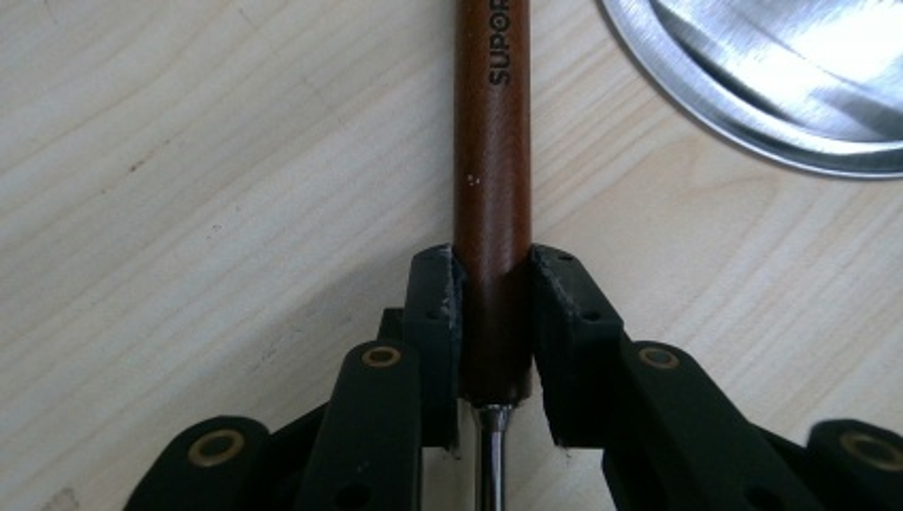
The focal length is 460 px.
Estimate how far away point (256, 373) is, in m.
0.11
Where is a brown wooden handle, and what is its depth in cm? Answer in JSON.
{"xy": [486, 260], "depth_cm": 9.1}
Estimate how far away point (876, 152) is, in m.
0.12
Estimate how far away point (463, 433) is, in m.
0.10
